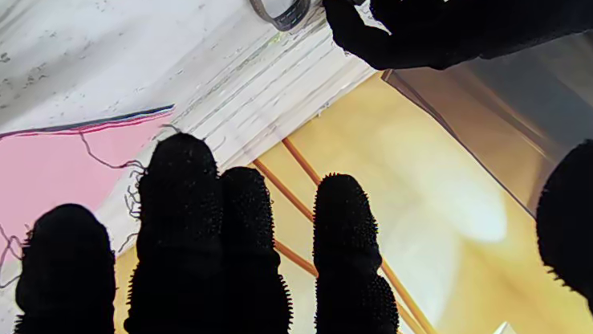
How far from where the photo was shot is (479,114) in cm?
81.8

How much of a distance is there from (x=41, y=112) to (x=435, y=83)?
749mm

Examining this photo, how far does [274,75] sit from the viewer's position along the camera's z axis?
365 millimetres

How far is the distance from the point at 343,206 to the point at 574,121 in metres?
0.932

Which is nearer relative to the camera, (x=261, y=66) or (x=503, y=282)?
(x=261, y=66)

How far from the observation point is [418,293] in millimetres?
599

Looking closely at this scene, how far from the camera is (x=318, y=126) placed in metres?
0.699

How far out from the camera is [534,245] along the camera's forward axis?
0.697 meters

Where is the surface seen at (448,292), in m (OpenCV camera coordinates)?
(0.206, 0.173, 0.613)

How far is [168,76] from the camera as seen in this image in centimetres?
23.1

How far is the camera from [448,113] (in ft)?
2.608

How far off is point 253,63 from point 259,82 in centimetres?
4.2

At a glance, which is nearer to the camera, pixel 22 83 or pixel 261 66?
pixel 22 83

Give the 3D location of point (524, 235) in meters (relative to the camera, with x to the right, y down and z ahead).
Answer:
(0.346, 0.107, 0.703)

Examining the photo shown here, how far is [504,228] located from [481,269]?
0.088 m

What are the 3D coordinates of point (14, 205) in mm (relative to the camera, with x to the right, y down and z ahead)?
(-145, 19, 212)

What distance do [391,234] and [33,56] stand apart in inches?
21.83

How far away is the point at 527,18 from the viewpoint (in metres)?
0.250

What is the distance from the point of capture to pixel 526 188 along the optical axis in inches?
30.06

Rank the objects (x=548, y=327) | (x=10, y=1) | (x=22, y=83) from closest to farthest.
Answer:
(x=10, y=1), (x=22, y=83), (x=548, y=327)

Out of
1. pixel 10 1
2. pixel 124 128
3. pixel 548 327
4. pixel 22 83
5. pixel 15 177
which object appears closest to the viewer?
pixel 10 1

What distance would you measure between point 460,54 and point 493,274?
1.542 ft

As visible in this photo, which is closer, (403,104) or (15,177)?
(15,177)
